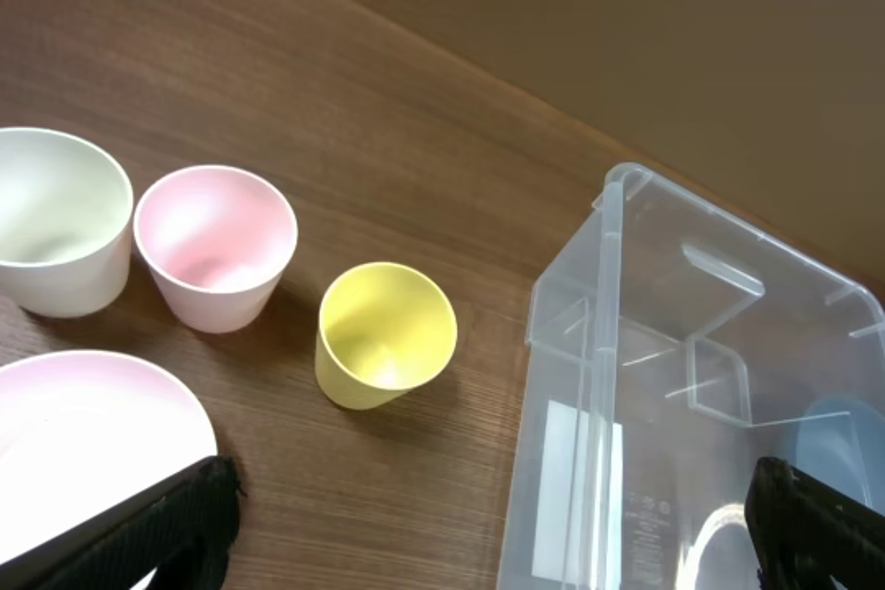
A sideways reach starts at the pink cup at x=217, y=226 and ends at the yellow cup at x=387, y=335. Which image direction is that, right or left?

right

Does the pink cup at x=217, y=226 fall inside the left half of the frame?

yes

